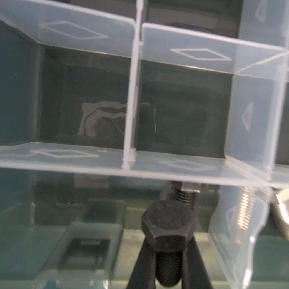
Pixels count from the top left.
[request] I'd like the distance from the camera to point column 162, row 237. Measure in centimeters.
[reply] 7.6 centimetres.
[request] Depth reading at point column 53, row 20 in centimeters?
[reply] 9.7 centimetres.
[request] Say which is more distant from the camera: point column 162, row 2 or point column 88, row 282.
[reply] Point column 162, row 2.
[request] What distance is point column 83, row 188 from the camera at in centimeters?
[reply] 14.7 centimetres.
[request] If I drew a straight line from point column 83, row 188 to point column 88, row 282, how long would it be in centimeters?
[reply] 5.8 centimetres.
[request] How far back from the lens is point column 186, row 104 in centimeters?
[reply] 13.8 centimetres.
